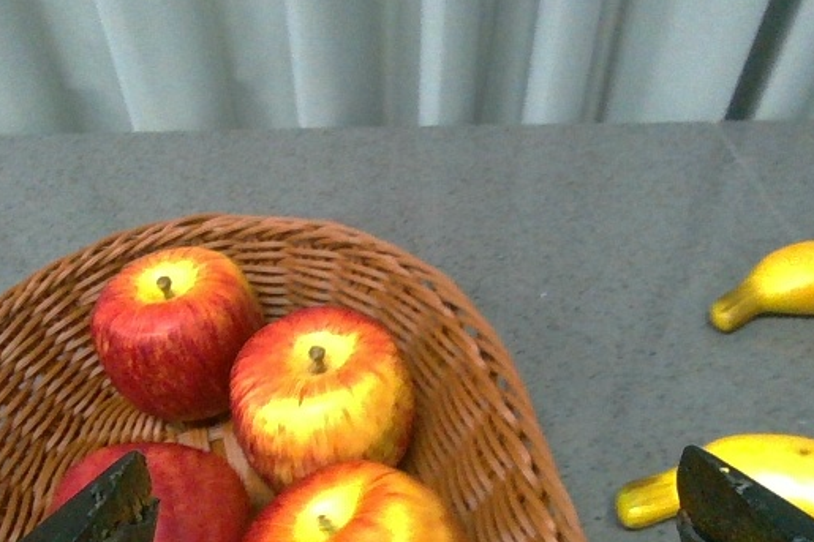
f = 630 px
Operator: Whether the banana at (803, 280) is to the gripper's right. True or false?
Robot: True
Operator: Forward distance along the gripper's pointing direction, fingertips to the banana at (803, 280)?
Robot: Approx. 21.0 centimeters
